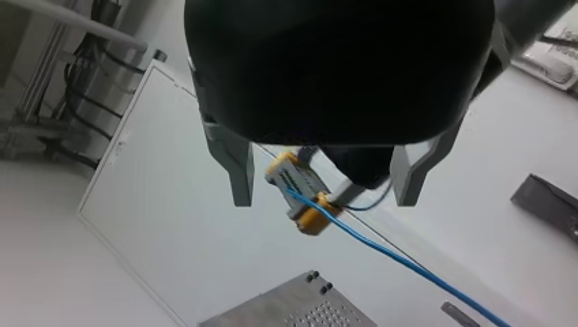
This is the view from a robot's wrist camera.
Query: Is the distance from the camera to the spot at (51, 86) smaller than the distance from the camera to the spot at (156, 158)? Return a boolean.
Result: False
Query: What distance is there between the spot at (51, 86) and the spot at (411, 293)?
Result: 1.64 metres
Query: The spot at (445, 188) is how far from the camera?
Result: 1.30 metres
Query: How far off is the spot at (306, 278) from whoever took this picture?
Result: 0.69 metres
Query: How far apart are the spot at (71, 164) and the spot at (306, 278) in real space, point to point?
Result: 1.66 metres
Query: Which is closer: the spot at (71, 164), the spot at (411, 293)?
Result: The spot at (411, 293)
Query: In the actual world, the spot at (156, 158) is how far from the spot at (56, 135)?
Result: 0.67 metres
